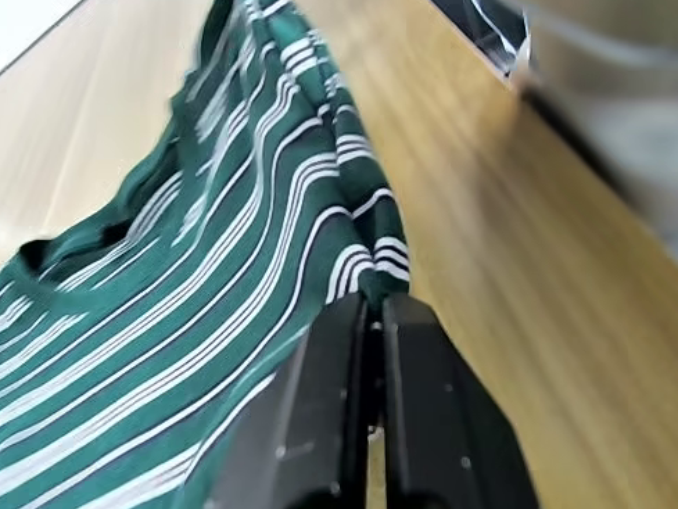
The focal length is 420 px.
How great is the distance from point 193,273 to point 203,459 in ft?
0.273

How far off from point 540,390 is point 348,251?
7.0 cm

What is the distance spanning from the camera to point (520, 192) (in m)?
0.146

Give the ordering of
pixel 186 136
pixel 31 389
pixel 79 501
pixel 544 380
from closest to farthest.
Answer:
pixel 544 380 < pixel 79 501 < pixel 31 389 < pixel 186 136

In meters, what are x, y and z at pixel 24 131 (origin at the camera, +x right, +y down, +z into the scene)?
(-0.345, -0.136, 0.486)

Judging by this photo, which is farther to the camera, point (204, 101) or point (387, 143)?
point (204, 101)

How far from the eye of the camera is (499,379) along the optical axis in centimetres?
12.0

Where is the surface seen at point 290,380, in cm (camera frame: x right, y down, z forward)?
(-0.8, 2.0, 6.8)

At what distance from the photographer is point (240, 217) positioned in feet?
0.666

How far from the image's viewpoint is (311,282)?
14.3 centimetres

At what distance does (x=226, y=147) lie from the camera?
0.246m

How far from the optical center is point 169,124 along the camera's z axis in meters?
0.292

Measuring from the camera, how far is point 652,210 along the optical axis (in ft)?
0.458

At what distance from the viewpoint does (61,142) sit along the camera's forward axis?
1.337 feet

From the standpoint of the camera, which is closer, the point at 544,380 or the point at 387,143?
the point at 544,380

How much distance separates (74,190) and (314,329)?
1.086 ft

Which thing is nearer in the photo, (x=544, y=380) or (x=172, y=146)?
(x=544, y=380)

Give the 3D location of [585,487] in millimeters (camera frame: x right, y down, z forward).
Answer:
(60, 57, 99)

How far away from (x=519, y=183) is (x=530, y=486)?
0.118 metres

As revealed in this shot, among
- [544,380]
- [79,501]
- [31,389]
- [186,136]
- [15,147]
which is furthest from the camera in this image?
[15,147]

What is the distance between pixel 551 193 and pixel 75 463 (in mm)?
201

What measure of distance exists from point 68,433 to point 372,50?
0.227 metres

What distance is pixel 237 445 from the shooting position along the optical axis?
62 millimetres
